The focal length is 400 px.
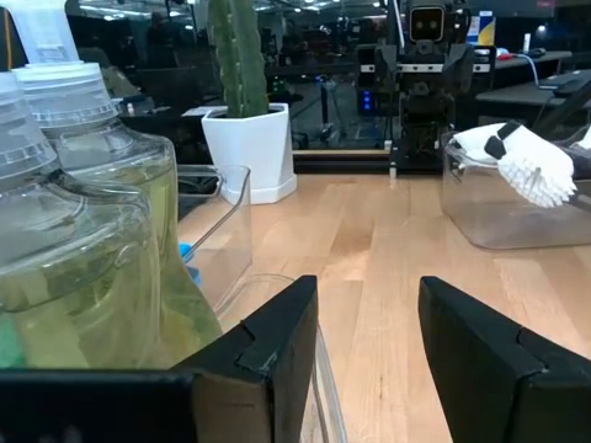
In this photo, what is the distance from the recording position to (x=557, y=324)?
336 mm

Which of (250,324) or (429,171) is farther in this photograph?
(429,171)

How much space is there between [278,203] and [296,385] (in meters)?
0.604

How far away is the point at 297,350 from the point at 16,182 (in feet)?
0.235

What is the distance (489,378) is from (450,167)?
49.0cm

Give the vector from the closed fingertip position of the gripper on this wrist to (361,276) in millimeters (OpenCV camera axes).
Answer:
(55, 42, 342)

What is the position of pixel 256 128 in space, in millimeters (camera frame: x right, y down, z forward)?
(-58, -144, 627)

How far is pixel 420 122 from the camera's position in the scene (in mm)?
699

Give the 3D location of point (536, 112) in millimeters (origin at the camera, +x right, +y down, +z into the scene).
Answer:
(717, -326, 1122)

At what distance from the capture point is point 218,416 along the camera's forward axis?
42 millimetres

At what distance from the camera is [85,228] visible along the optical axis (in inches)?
3.94

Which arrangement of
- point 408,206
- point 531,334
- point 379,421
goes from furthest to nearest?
point 408,206, point 379,421, point 531,334

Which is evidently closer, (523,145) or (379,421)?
(379,421)

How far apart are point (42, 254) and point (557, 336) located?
377 millimetres

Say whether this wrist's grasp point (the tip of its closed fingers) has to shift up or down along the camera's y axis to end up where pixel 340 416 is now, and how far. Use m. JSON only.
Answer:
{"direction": "down", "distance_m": 0.121}

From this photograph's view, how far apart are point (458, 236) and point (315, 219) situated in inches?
8.21

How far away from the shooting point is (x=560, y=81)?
1300 mm

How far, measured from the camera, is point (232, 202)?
2.268ft

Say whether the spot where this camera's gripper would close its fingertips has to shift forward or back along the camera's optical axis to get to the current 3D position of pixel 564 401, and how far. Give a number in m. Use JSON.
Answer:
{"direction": "back", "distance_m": 0.063}

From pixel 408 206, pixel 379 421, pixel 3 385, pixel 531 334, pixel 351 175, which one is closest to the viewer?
pixel 3 385

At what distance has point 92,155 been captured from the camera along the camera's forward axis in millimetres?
153

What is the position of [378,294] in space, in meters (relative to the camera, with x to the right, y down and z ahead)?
(0.088, 0.077, 0.414)

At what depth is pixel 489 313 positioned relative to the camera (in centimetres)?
7.6

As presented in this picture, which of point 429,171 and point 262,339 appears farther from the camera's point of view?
point 429,171

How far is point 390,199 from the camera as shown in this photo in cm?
64.8

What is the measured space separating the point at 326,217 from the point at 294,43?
9.325 ft

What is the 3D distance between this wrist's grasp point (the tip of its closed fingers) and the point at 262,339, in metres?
0.046
